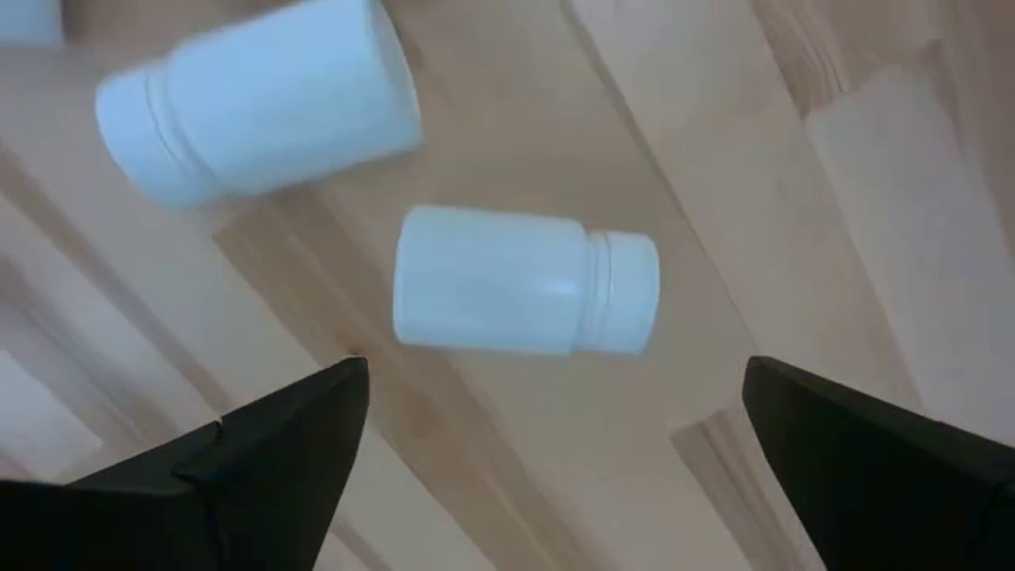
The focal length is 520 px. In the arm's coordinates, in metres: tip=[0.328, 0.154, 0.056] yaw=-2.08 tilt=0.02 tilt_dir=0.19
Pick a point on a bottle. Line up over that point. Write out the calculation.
Bottle: pixel (519, 284)
Going straight down, the gripper lands at: (551, 321)
Error right in the picture ≈ -0.009 m
Error up in the picture ≈ 0.010 m
Picture right, in the arm's axes = (cos(yaw), sin(yaw)) = (cos(-2.08), sin(-2.08)) = (-0.487, -0.873)
Picture up, in the arm's axes = (-sin(yaw), cos(yaw)) = (0.873, -0.487)
Move = error right × picture right + error up × picture up = -0.009 × (-0.487, -0.873) + 0.010 × (0.873, -0.487) = (0.013, 0.003) m
Target = tip + move = (0.328, 0.154) + (0.013, 0.003) = (0.341, 0.157) m
Distance to move = √(0.013² + 0.003²) = 0.013 m
Lined up before moving (within 0.02 m)? 0.013 < 0.02, so yes
